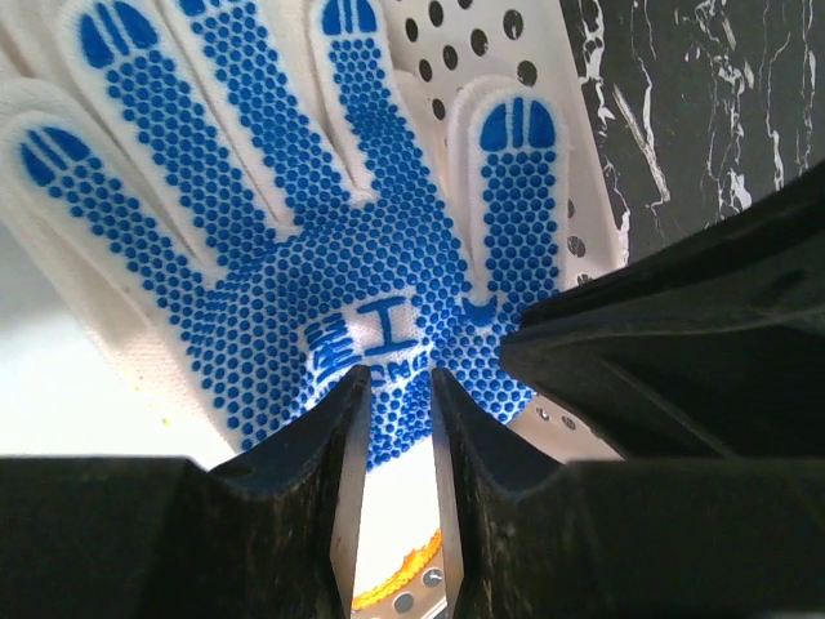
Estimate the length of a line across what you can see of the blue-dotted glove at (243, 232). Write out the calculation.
Physical size ≈ 14.6 cm
Edge pixels: (57, 232), (558, 232)
Size in the image = 558 − 57 = 501 px
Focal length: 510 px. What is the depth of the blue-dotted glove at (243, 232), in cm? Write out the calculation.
Distance from the camera = focal length × physical size ÷ size in the image = 510 × 14.6 ÷ 501 = 14.9 cm
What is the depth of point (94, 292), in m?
0.15
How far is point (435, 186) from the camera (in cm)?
16.6
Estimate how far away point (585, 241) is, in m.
0.17
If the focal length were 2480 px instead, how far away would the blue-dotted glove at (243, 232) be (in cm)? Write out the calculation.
Distance from the camera = focal length × physical size ÷ size in the image = 2480 × 14.6 ÷ 501 = 72.3 cm
